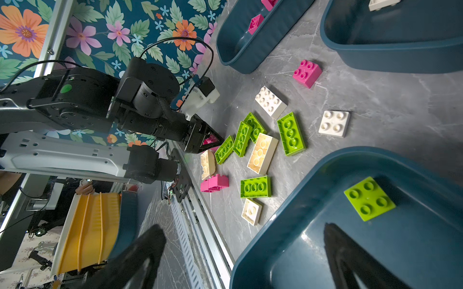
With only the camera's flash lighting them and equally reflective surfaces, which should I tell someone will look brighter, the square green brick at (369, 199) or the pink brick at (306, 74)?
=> the square green brick
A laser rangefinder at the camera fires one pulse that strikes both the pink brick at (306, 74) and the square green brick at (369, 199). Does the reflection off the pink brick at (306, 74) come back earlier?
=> no
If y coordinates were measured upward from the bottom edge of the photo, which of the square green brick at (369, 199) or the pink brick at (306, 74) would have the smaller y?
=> the square green brick
